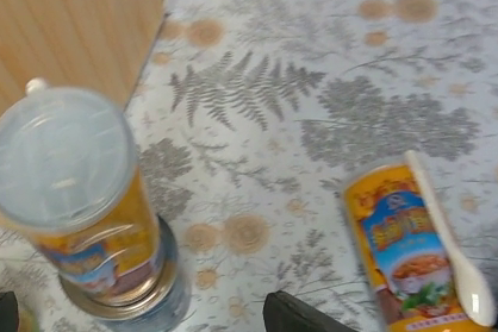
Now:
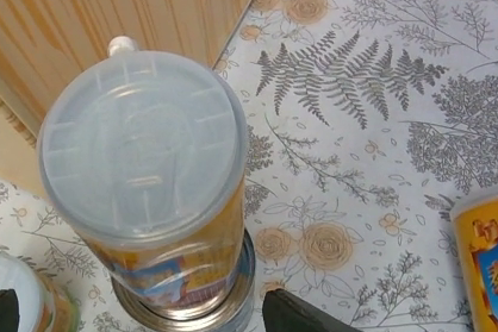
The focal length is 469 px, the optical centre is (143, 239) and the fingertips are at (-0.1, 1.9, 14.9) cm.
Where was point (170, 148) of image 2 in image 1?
[80, 157]
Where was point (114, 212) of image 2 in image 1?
[43, 208]
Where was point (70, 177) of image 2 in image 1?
[8, 187]
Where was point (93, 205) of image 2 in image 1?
[27, 205]
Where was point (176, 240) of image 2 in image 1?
[94, 223]
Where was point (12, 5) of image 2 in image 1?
out of view
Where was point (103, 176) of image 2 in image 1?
[32, 184]
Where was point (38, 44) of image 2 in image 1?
out of view
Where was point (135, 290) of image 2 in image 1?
[76, 279]
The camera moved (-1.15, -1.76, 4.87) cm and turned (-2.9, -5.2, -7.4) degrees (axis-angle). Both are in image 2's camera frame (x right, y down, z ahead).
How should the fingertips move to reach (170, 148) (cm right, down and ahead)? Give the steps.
Match in image 1: (80, 157)
Lens distortion: small
Without the rotation = (80, 157) rotated by (2.9, 5.2, 7.4) degrees = (135, 128)
Parallax in x = 135 - 170 = -35 px
Pixels from centre = 135 - 143 = -8 px
Depth = (focal length × move right - pixels from centre × move ahead) / parallax = (469 × (-1.15) - (-8) × 4.87) / (-35) = (-539.35 - (-38.96)) / (-35) = -500.39 / (-35) = 14.3 cm
Right of the camera = (x - centre x) × depth / focal length = (170 - 143) × 14.3 / 469 = 0.8 cm
Down from the camera = (y - centre y) × depth / focal length = (148 - 239) × 14.3 / 469 = -2.8 cm
Offset = (right, down, depth) - fingertips = (0.8, -2.8, 14.3) - (-0.1, 1.9, 14.9) = (0.9, -4.7, -0.6) cm
Between the fingers? no
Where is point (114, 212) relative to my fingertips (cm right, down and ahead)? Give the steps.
Match in image 1: (43, 208)
Lens distortion: small
Without the rotation = (43, 208) rotated by (2.9, 5.2, 7.4) degrees = (93, 175)
Parallax in y = 175 - 212 = -37 px
Pixels from centre = 175 - 239 = -64 px
Depth = (focal length × move down - pixels from centre × move ahead) / parallax = (469 × (-1.76) - (-64) × 4.87) / (-37) = (-825.44 - (-311.68)) / (-37) = -513.76 / (-37) = 13.9 cm
Right of the camera = (x - centre x) × depth / focal length = (114 - 143) × 13.9 / 469 = -0.9 cm
Down from the camera = (y - centre y) × depth / focal length = (212 - 239) × 13.9 / 469 = -0.8 cm
Offset = (right, down, depth) - fingertips = (-0.9, -0.8, 13.9) - (-0.1, 1.9, 14.9) = (-0.8, -2.7, -1.0) cm
Between the fingers? no
